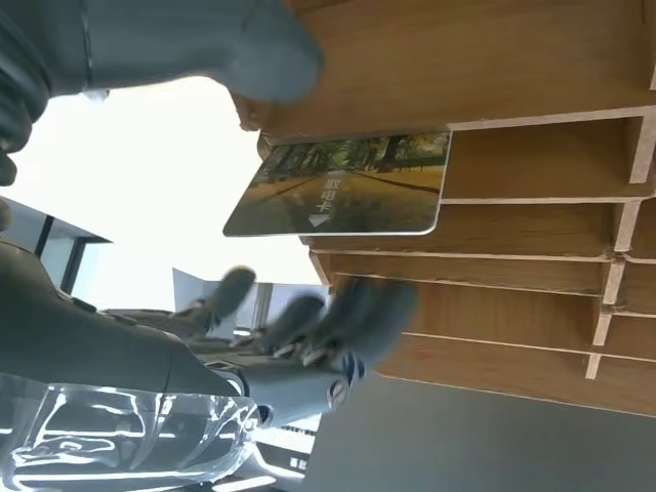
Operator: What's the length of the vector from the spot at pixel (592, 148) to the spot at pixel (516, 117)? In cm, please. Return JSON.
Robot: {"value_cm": 3.0}
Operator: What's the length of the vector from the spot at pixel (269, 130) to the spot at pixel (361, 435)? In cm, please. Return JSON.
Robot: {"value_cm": 24.9}
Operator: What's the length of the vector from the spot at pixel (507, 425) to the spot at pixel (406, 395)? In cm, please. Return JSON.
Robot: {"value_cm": 6.7}
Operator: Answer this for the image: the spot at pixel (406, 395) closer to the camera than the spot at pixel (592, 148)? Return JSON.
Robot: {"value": false}
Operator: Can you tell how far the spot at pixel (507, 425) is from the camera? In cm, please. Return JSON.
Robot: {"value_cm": 28.3}
